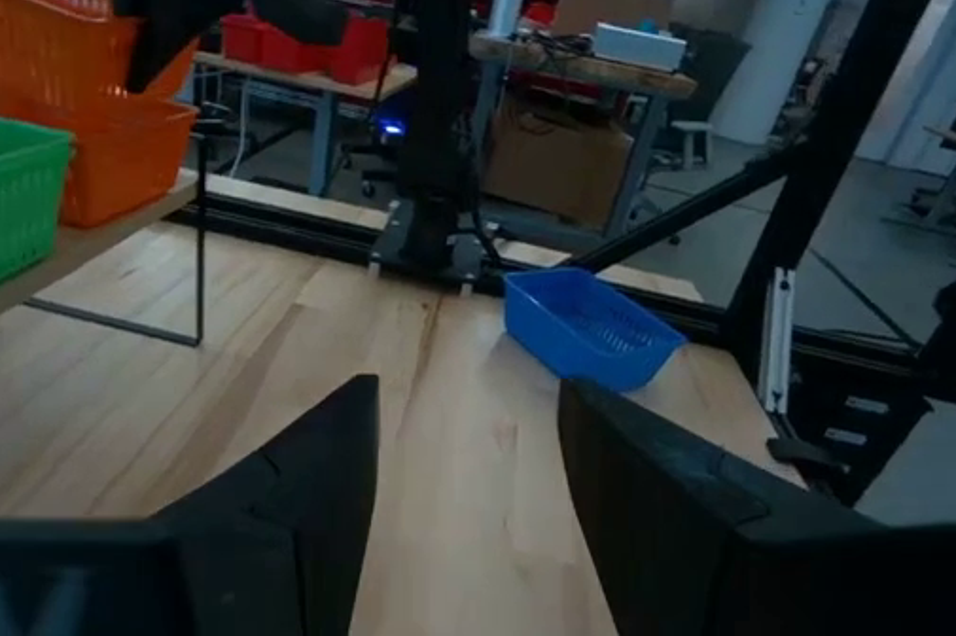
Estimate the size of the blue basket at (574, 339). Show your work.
Physical size ≈ 17.6 cm
Edge pixels: (506, 277), (652, 378)
Size in the image = sqrt((652 - 506)^2 + (378 - 277)^2) = 178 px
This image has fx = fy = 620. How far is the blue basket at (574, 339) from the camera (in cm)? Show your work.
Distance from the camera = focal length * physical size / size in the image = 620 * 17.6 / 178 = 61.3 cm
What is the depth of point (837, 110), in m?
0.590
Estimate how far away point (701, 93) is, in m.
3.410
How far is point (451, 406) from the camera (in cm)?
52.6
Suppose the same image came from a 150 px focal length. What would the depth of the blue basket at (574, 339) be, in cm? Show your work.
Distance from the camera = focal length * physical size / size in the image = 150 * 17.6 / 178 = 14.8 cm
